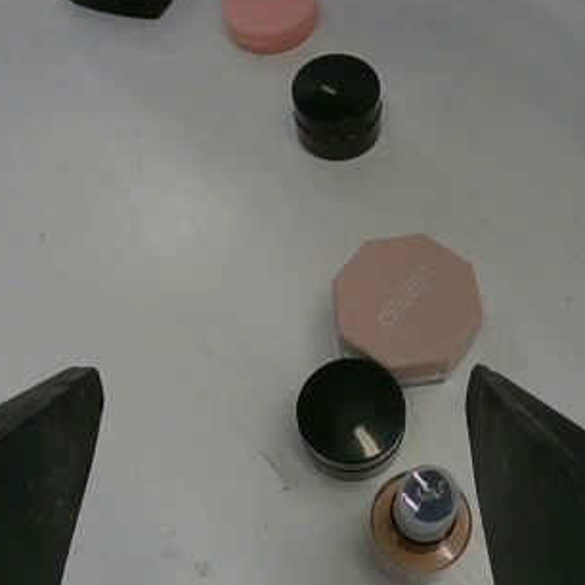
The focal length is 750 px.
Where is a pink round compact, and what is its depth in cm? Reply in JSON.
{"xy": [268, 6], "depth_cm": 42.7}
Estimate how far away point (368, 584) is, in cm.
30.8
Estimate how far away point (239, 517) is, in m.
0.32
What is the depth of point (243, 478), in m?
0.33
